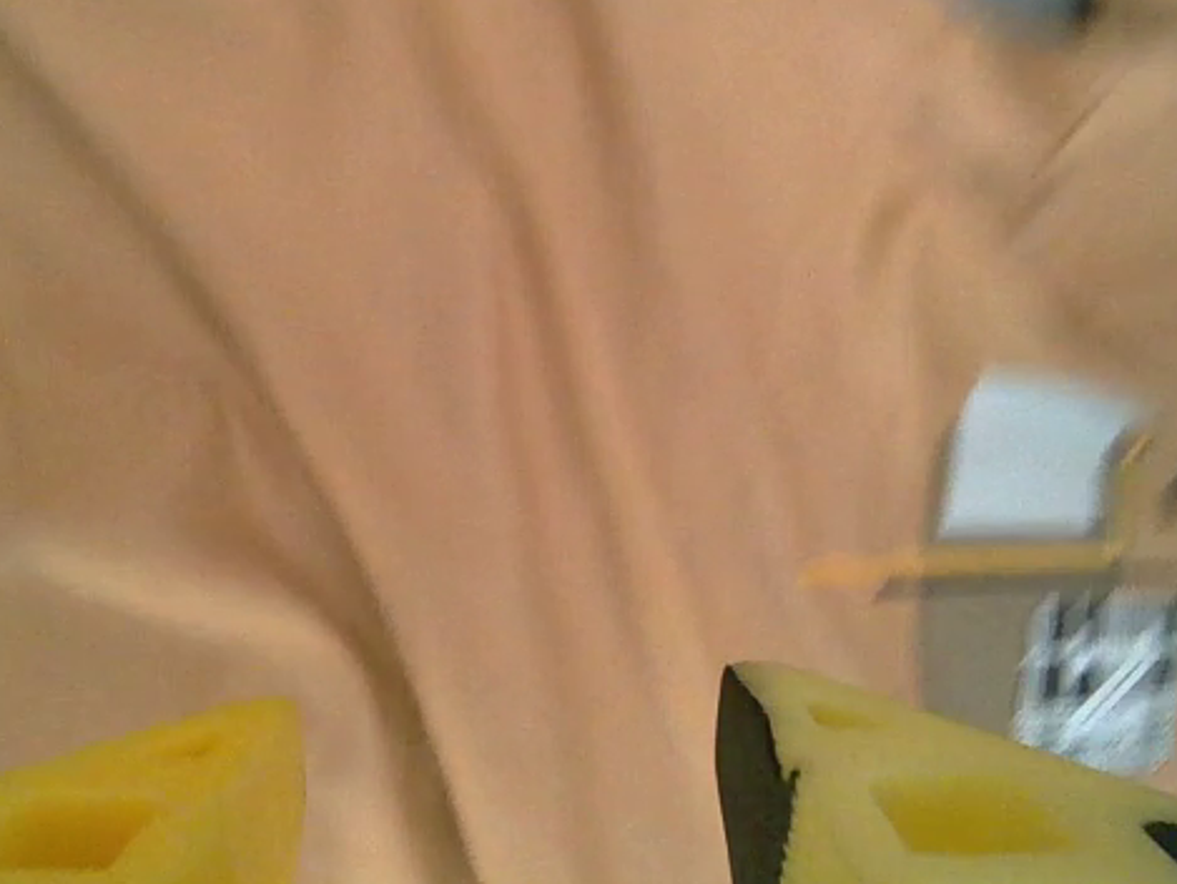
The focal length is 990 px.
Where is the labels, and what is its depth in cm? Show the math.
Pixel: (1060, 498)
Opposite edges: (1025, 542), (1050, 378)
Span in the image = sqrt((1050 - 1025)**2 + (542 - 378)**2) = 166 px
Real span ~ 4.6 cm
Depth = focal length * real span / span in the image = 990 * 4.6 / 166 = 27.4 cm
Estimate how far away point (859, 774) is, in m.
0.066
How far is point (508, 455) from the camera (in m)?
0.200
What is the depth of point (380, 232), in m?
0.185
